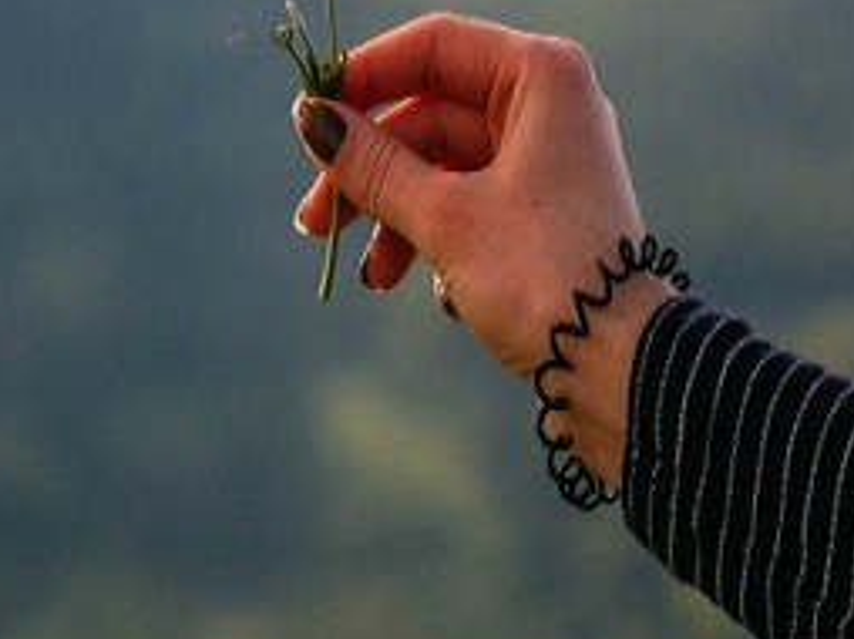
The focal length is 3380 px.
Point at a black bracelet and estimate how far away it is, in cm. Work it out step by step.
Pixel: (559, 361)
Edge pixels: (559, 492), (630, 240)
Apparent span = √((630 - 559)² + (492 - 240)²) = 262 px
Real span ≈ 6.7 cm
Distance from the camera = focal length × real span / apparent span = 3380 × 6.7 / 262 = 86.4 cm
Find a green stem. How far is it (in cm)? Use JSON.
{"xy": [334, 65], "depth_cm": 89.8}
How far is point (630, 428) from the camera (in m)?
0.841
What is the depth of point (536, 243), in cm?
85.4
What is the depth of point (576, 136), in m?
0.866
